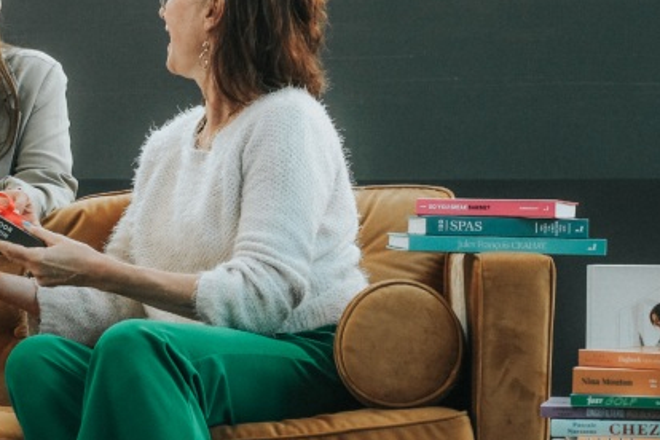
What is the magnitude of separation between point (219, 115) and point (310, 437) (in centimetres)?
53

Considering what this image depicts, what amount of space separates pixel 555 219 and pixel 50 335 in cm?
77

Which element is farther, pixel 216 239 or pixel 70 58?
pixel 70 58

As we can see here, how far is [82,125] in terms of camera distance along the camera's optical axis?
11.3 feet

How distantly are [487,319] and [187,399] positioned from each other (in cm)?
45

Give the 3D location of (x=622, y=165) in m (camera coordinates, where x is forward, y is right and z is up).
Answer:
(3.38, 0.65, 0.12)

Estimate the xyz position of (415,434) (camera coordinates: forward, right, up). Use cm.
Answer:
(202, 12, -29)

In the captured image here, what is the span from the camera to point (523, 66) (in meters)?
3.43

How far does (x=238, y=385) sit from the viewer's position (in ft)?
6.54

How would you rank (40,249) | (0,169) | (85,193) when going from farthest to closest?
(85,193)
(0,169)
(40,249)

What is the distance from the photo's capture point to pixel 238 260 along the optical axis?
2.03 meters

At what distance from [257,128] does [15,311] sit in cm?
66

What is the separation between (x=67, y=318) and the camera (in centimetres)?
221

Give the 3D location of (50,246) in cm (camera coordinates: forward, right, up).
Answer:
(202, -39, -4)

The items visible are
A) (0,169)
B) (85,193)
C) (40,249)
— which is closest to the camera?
(40,249)

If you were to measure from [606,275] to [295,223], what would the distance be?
3.46 ft

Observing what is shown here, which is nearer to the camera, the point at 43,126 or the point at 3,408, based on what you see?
the point at 3,408

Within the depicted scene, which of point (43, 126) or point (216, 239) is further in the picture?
point (43, 126)

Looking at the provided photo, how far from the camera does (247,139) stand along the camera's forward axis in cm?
212

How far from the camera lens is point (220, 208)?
2134 millimetres

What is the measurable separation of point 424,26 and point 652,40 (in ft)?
1.67

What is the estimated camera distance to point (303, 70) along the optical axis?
7.30ft

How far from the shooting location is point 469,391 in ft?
7.06
